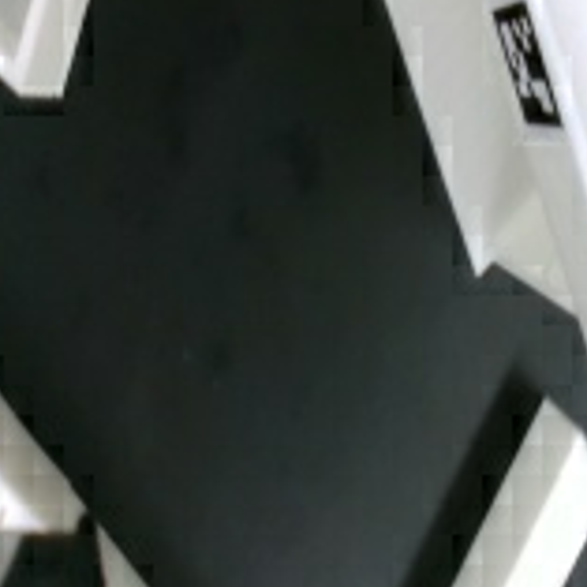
Measured from the camera, is the spot at pixel (244, 502) farther than the spot at pixel (562, 42)?

yes

Give me the depth of the spot at pixel (458, 256).

262 mm

I need the actual distance from the spot at pixel (222, 323) to the spot at pixel (117, 271), not the on-screen one.

46 mm

What's the distance between the spot at pixel (458, 256) and the spot at pixel (244, 502)?

114 mm

